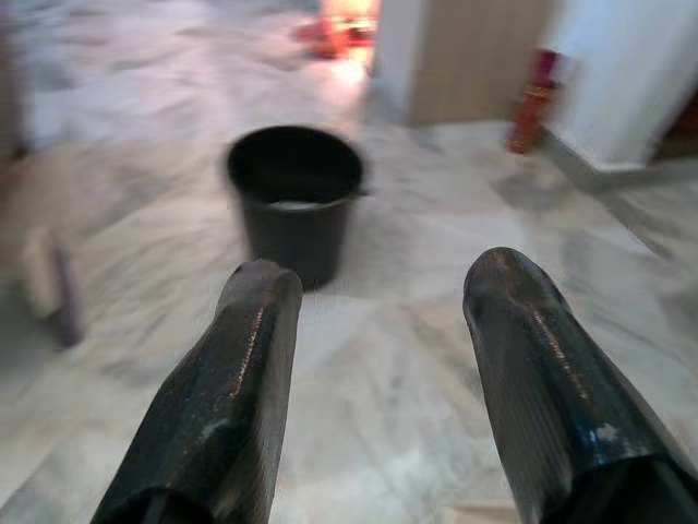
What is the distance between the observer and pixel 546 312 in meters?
0.073

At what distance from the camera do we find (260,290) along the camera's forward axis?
0.264 ft

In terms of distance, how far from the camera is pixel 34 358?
2.790ft

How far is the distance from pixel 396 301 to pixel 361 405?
0.859 feet

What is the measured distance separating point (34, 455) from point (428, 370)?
0.716m

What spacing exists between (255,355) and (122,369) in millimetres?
911

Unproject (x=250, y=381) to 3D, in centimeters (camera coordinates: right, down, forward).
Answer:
(-1.4, 1.7, 6.0)

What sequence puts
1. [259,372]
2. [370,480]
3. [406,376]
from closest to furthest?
[259,372] < [370,480] < [406,376]

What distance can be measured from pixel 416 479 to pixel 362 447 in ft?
0.346

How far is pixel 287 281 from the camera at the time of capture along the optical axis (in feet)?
0.293

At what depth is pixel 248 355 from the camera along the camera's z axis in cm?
6.4

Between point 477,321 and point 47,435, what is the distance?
3.043ft

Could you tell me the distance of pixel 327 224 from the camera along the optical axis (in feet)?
2.792

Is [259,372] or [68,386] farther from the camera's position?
[68,386]

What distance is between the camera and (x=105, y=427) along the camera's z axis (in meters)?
0.787

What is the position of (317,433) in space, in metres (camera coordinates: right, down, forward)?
(-0.061, 0.314, 0.802)

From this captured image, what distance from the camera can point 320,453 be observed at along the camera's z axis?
2.560 feet

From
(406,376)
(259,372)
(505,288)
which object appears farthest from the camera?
(406,376)

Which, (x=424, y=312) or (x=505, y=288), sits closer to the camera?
(x=505, y=288)

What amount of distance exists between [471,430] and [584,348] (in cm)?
84.2

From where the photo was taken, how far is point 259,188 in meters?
1.032

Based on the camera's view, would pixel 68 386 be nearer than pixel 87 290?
Yes

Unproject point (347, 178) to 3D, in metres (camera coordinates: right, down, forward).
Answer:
(-0.010, -0.177, 0.981)
